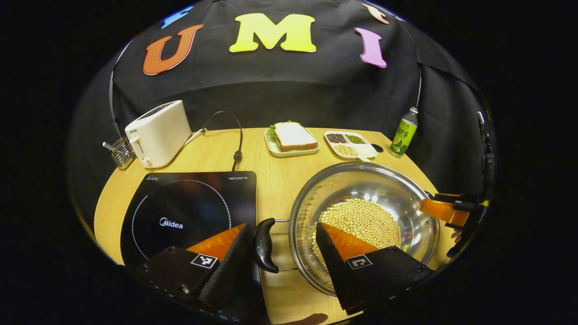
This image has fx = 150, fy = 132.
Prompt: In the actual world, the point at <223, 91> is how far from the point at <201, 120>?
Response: Straight line: 162 millimetres.

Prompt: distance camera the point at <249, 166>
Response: Roughly 325 millimetres.

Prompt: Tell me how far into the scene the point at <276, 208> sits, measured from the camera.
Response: Approximately 234 millimetres.

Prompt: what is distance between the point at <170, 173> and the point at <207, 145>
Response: I'd say 183 millimetres.

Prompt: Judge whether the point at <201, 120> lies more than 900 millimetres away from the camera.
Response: no

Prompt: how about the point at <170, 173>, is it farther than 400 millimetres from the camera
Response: no

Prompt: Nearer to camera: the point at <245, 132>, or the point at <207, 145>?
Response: Going with the point at <207, 145>.

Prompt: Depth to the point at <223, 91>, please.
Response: 447 millimetres or so.

